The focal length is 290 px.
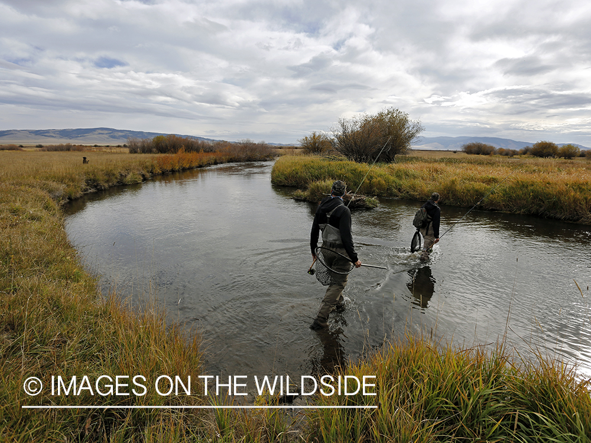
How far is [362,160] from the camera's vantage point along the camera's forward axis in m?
31.6

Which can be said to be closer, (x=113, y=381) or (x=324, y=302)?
(x=113, y=381)

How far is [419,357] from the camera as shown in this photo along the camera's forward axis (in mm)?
3458

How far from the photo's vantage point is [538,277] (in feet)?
25.9

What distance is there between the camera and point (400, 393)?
10.2ft

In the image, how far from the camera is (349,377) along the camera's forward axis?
10.9 feet

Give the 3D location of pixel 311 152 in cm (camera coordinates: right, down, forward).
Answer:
(271, -1134, 4833)

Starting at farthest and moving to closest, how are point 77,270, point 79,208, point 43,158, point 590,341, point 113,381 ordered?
point 43,158 → point 79,208 → point 77,270 → point 590,341 → point 113,381

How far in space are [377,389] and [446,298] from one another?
4638 mm

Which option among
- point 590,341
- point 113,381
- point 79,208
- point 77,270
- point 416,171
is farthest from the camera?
point 416,171

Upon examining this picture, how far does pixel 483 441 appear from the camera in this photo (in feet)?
8.09

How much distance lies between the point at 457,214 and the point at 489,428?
48.6 feet

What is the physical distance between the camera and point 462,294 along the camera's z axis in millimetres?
7106

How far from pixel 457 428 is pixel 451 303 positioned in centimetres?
467

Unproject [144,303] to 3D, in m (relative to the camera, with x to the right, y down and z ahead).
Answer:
(-3.30, 1.80, 6.65)

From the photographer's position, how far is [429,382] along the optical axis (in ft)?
10.1

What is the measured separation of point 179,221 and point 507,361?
1353 centimetres

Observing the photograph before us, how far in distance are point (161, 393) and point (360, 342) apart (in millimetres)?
3431

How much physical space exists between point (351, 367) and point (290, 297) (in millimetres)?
3234

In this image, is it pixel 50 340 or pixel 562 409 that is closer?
pixel 562 409

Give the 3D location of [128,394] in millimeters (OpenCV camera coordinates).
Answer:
(-1733, 1805, 3162)

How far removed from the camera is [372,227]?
1317cm

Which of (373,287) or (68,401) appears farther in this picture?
(373,287)
